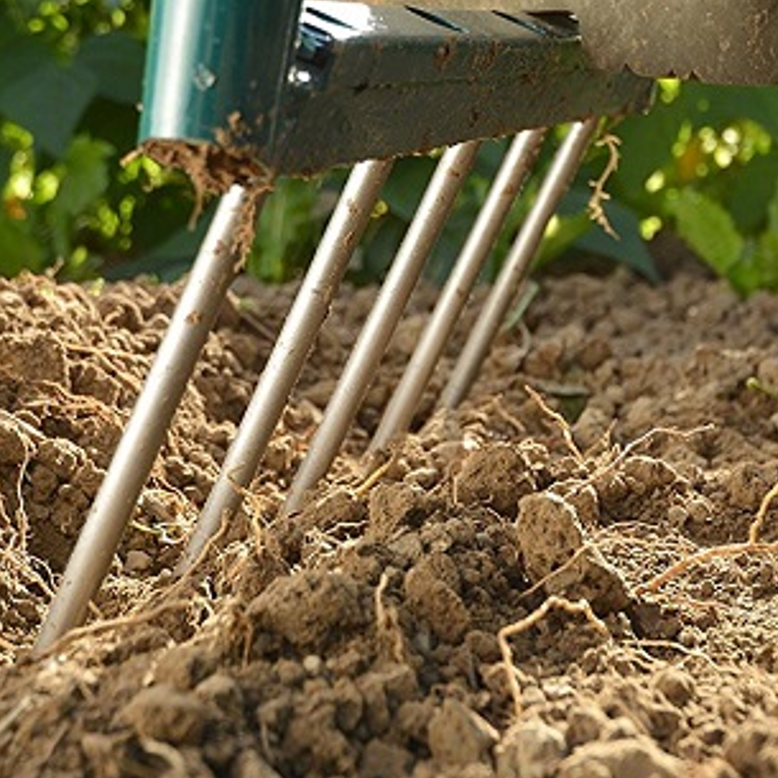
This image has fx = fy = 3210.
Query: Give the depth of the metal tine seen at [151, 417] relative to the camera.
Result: 1.20 m
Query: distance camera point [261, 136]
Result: 1.13 m
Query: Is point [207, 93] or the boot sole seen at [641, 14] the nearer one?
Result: point [207, 93]
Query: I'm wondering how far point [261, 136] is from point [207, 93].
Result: 0.03 m
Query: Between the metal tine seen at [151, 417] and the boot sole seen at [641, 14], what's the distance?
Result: 0.31 m
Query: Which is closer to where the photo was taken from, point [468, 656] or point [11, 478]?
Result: point [468, 656]
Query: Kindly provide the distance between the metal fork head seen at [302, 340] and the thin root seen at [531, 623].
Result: 0.18 m
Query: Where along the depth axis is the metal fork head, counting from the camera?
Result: 1.35 m
